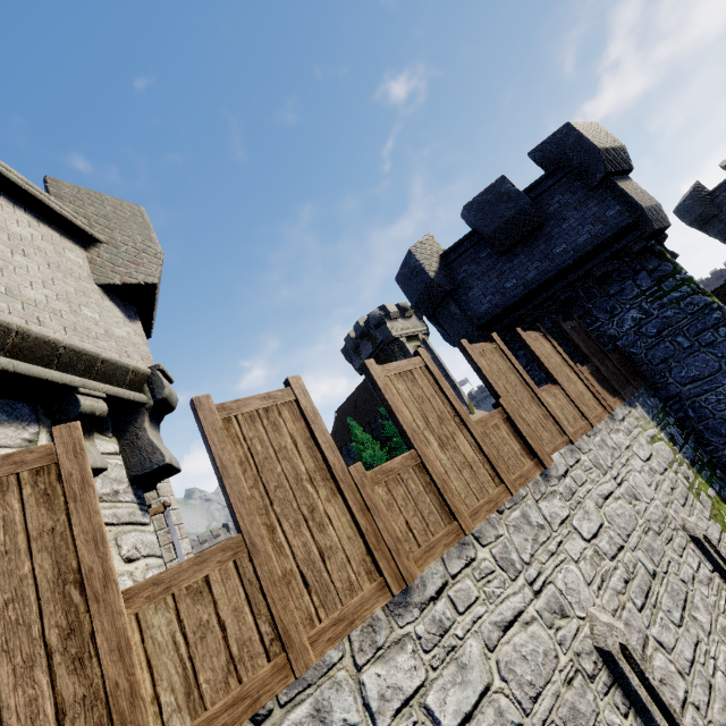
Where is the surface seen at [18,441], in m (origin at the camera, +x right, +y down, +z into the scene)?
(-3.14, 0.72, 3.31)

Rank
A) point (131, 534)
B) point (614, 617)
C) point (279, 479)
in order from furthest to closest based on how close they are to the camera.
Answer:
point (614, 617) → point (131, 534) → point (279, 479)

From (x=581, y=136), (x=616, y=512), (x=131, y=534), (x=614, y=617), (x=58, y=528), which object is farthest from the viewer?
(x=581, y=136)

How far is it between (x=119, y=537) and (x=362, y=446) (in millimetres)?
29464

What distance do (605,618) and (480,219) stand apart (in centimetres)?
930

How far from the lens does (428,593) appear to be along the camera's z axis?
3.23 m

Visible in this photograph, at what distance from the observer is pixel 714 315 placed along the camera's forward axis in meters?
8.61

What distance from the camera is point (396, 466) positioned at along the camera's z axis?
12.5 feet

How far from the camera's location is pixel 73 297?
431 centimetres

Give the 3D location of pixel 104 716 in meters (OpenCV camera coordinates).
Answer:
(-1.40, 1.91, 1.96)

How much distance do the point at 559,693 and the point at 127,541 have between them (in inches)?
174

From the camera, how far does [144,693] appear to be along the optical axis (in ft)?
6.73

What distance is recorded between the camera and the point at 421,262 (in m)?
10.8

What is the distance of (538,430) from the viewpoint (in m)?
5.50

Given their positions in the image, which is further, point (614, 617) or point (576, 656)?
point (614, 617)

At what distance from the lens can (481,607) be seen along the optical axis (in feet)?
11.2

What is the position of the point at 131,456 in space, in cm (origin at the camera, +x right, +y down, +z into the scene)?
(-281, 113, 440)

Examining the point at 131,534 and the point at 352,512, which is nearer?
the point at 352,512

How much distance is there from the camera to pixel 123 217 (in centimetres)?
576

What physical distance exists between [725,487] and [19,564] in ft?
36.8

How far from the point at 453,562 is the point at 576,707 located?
161cm

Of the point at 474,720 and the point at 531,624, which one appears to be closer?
the point at 474,720

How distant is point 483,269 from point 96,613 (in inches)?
419
